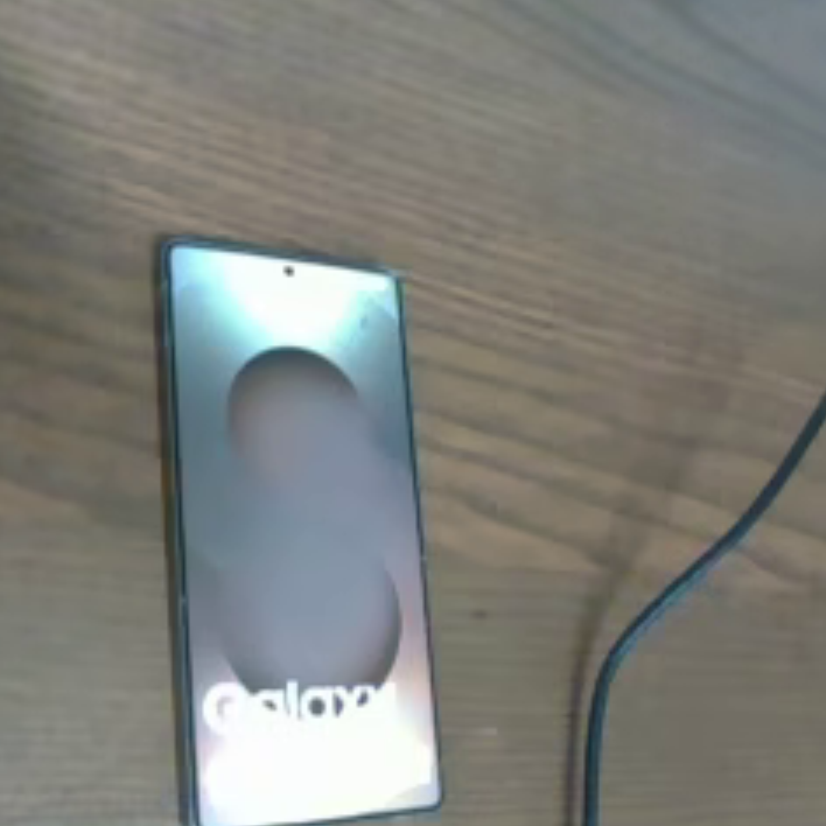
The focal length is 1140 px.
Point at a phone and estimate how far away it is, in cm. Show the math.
Location: (295, 491)
Opposite edges: (275, 253), (313, 823)
Size in the image = √((313 - 275)² + (823 - 253)²) = 571 px
Real size ≈ 16.2 cm
Distance from the camera = focal length × real size / size in the image = 1140 × 16.2 / 571 = 32.3 cm
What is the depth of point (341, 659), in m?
0.323
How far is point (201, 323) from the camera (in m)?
0.317
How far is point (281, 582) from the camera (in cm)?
31.9
